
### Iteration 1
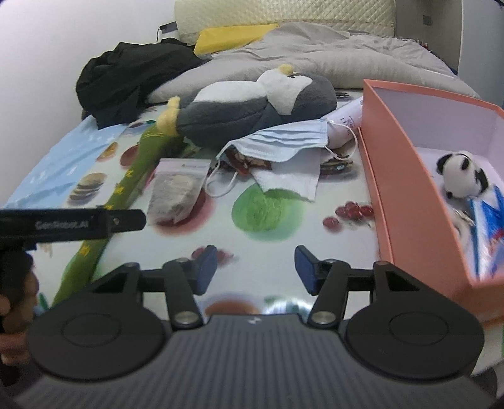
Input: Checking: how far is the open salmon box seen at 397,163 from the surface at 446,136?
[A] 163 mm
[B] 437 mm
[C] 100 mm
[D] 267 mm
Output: [D]
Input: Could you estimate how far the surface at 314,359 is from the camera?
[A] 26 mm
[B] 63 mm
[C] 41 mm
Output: [C]
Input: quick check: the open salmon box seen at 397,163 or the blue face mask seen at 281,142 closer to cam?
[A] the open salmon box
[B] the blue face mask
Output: [A]
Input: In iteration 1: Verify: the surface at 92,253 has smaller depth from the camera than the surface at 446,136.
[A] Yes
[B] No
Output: [A]
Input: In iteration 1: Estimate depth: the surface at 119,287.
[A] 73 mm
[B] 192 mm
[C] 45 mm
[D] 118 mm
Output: [A]

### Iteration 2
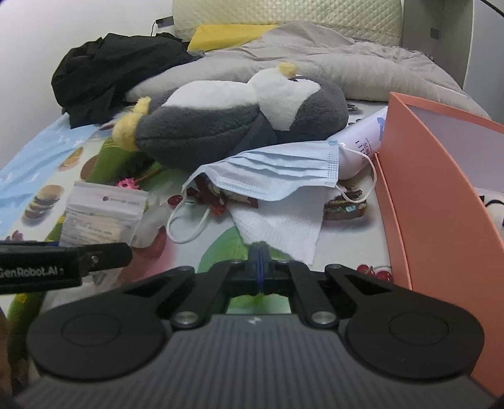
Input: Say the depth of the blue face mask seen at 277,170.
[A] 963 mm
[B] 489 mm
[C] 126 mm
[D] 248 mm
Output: [D]

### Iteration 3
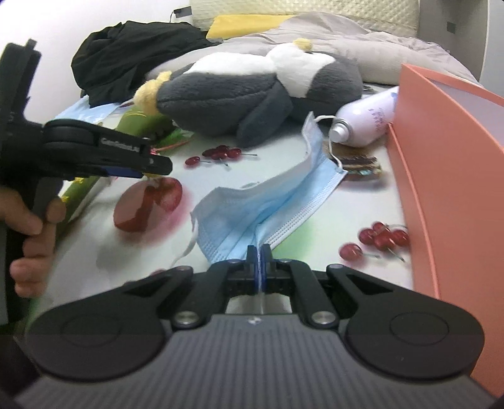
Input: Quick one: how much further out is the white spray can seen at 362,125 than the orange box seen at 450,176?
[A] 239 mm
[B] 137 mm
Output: [B]
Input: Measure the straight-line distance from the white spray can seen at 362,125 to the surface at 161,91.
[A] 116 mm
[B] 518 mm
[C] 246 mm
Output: [C]
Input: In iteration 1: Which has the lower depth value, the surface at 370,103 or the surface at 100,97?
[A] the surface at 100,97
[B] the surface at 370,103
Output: [B]
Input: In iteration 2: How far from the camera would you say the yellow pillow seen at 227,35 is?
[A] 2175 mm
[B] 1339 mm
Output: [B]
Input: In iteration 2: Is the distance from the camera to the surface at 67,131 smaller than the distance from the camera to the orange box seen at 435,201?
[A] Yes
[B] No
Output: [B]
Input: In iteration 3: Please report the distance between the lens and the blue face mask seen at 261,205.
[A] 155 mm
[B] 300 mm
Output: [A]
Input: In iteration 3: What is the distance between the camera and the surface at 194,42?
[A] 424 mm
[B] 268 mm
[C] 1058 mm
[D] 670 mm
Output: [D]
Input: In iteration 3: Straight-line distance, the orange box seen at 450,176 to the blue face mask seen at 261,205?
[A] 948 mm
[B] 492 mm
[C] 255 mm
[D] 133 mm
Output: [D]
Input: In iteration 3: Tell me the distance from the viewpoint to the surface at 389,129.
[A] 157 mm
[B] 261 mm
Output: [B]
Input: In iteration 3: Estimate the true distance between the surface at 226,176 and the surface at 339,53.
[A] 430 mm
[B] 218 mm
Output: [A]
